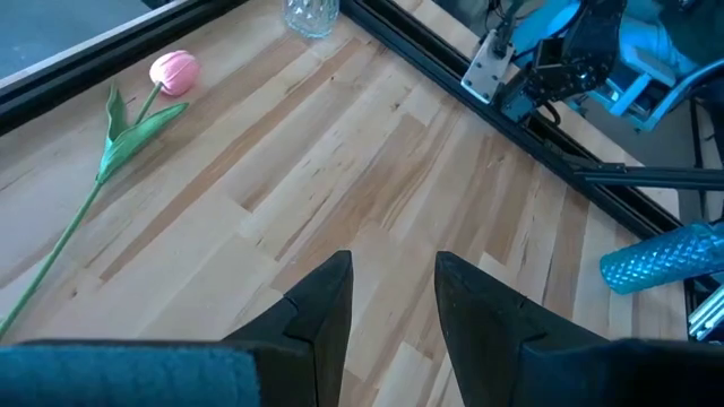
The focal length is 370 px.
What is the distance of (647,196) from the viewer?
1.950 feet

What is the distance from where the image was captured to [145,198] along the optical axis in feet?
0.996

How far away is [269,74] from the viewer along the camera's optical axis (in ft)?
1.367

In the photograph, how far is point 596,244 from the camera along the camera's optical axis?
0.503 meters

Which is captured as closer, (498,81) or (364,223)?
(364,223)

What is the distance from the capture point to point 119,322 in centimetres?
25.8

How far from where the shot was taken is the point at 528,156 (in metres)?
0.535

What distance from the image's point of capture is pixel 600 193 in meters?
0.532

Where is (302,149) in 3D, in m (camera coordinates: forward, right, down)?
(0.388, -0.065, -0.060)

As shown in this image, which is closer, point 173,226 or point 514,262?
point 173,226

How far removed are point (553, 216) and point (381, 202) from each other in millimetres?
259

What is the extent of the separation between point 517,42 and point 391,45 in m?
0.242

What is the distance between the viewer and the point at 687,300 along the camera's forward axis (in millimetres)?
523

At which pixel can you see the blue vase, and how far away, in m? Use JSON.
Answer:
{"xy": [668, 259], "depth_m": 0.418}

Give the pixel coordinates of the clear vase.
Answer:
(311, 15)

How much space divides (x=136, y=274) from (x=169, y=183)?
0.082 m

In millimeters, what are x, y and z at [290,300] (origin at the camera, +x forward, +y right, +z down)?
(72, -15, 18)

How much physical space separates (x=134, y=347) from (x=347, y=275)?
5.7 cm

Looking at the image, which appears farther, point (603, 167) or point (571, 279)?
point (603, 167)
